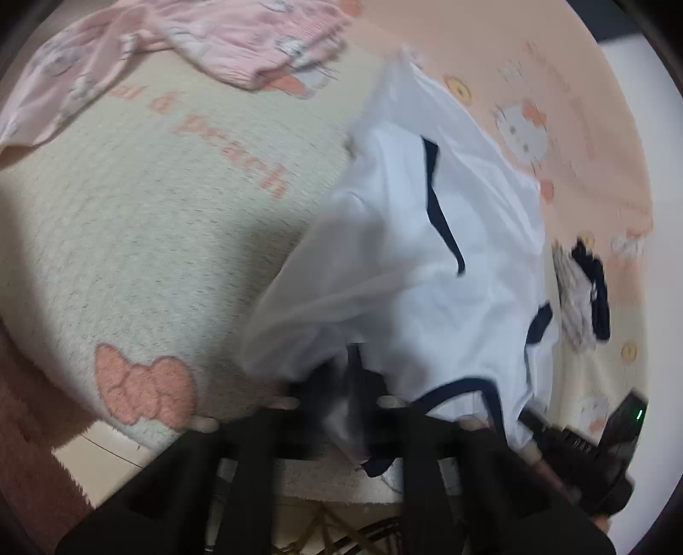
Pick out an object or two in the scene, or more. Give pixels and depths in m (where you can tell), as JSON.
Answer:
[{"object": "pink cat-print garment", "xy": [192, 46]}, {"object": "small dark-and-grey garment", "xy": [585, 290]}, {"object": "pale blanket", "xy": [149, 255], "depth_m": 0.120}]

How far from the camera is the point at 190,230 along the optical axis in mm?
133

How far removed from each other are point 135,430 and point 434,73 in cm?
61.1

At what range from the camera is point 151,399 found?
10.4cm

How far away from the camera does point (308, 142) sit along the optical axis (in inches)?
7.18

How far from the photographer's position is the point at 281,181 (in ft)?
0.544

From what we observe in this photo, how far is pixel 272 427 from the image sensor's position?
6.7 centimetres

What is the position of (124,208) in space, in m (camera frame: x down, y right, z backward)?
(-0.046, -0.128, -0.115)

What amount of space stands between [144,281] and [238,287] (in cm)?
5.6

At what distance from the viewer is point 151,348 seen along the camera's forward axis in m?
0.111

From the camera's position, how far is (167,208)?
128 millimetres

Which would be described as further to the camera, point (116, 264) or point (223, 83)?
point (223, 83)

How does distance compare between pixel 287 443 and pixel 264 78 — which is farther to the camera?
pixel 264 78

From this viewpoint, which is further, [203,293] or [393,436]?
[203,293]

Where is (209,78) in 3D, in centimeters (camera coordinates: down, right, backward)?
(-17.6, -11.0, -15.3)

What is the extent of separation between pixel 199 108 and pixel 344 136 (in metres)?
0.123

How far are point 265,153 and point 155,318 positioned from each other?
12.9 cm

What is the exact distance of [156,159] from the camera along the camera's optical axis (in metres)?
0.128
